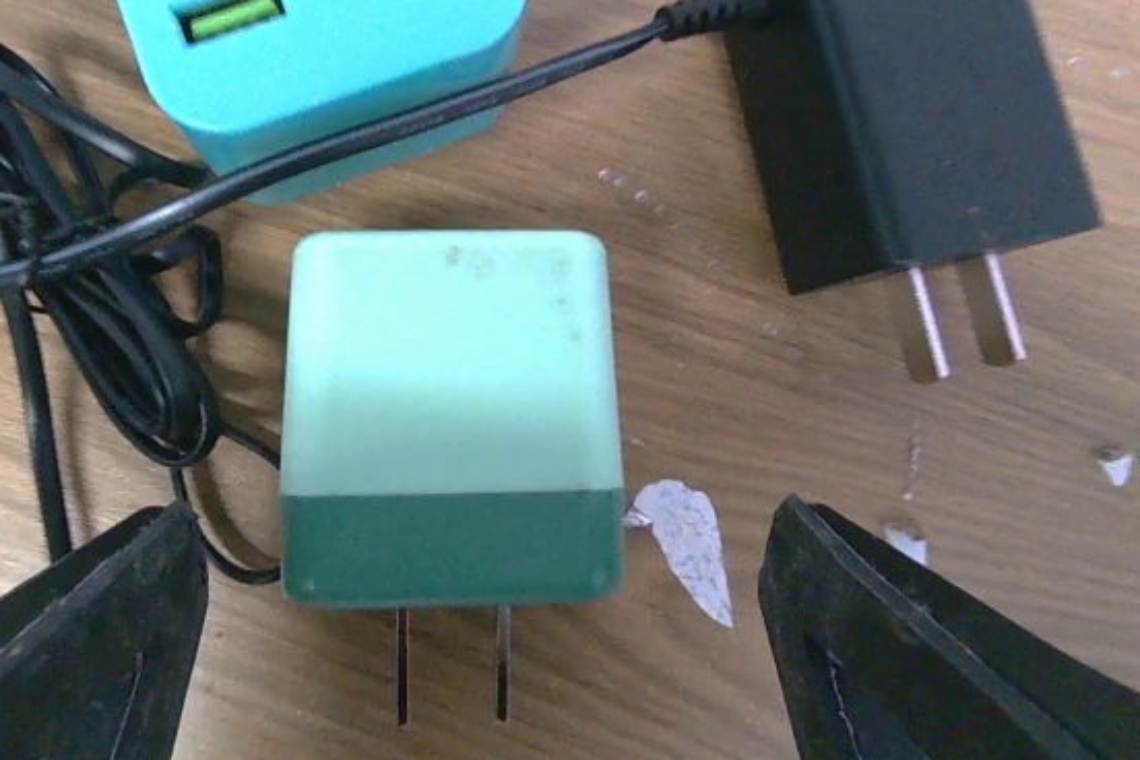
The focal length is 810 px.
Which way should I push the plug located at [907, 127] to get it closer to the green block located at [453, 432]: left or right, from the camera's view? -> left
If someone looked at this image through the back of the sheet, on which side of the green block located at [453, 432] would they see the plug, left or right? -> left
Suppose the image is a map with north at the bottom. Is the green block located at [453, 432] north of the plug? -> yes
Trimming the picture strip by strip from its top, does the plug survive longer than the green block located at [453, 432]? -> no
